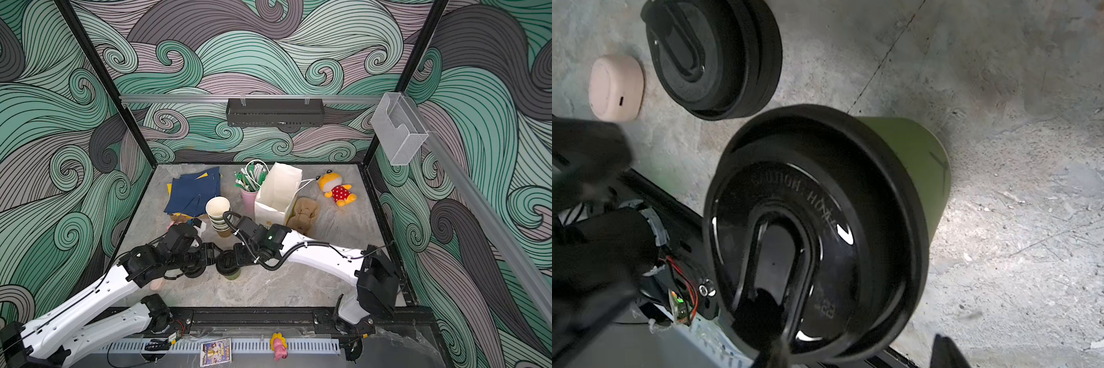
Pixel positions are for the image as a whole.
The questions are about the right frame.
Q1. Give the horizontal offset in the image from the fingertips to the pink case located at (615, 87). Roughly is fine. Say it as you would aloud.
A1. Twenty centimetres left.

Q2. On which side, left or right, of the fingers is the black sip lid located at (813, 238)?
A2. Left.

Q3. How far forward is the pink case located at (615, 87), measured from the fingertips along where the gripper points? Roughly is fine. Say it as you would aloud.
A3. Twenty-three centimetres.

